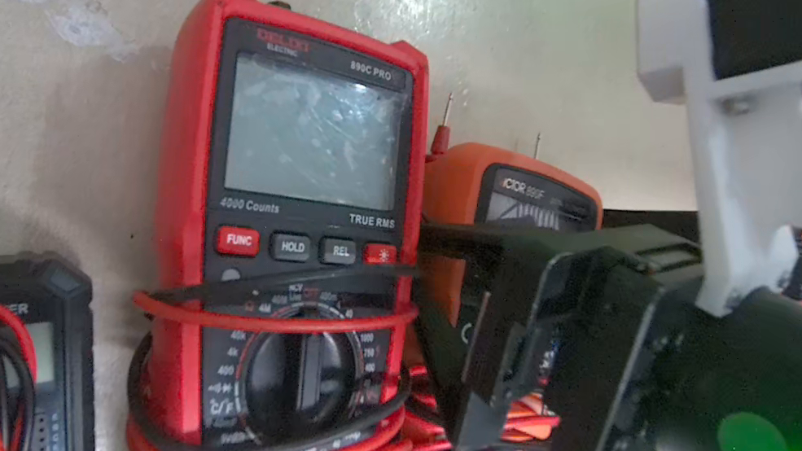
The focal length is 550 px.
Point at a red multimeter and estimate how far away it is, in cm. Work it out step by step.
Pixel: (295, 126)
Edges: (153, 326), (401, 343)
Apparent size = √((401 - 153)² + (343 - 326)²) = 249 px
True size ≈ 7.3 cm
Depth = focal length × true size / apparent size = 550 × 7.3 / 249 = 16.1 cm
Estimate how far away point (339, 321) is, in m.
0.151
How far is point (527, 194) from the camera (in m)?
0.212
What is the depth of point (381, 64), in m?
0.177
